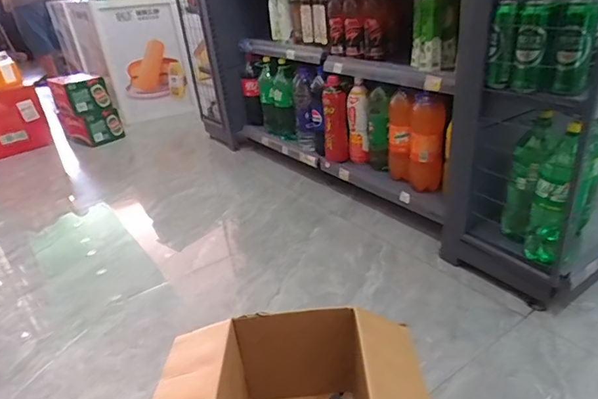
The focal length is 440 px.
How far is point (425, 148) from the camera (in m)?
1.369
